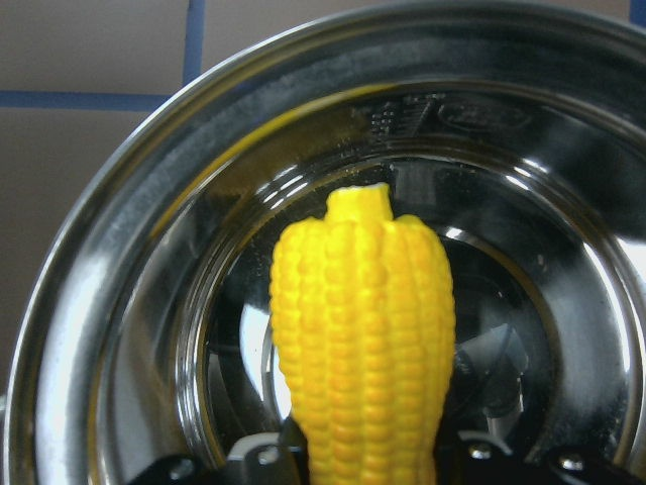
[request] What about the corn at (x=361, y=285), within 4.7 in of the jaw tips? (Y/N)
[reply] Y
